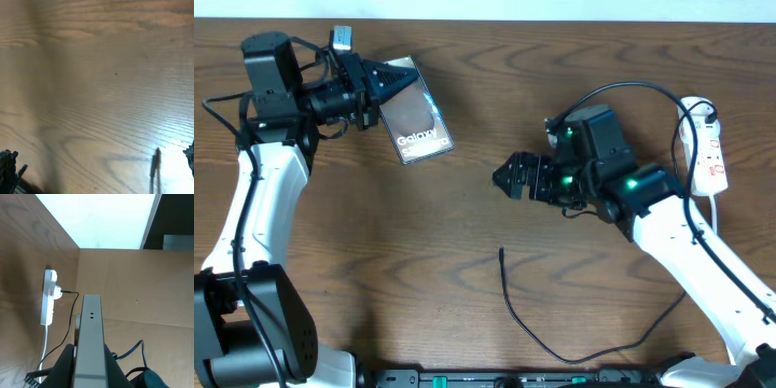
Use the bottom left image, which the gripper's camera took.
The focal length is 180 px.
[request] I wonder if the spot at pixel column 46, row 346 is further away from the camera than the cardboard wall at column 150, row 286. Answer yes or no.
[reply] No.
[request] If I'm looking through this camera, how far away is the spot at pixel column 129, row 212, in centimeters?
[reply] That's 60.5 centimeters.
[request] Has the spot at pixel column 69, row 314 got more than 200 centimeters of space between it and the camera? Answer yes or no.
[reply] No.
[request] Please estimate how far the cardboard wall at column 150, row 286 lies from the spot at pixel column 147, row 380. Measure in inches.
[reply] Looks like 29.1 inches.
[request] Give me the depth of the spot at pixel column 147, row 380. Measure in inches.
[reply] The camera is 11.5 inches from the spot at pixel column 147, row 380.
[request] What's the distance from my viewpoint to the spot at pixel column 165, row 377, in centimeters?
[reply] Approximately 92.3 centimeters.
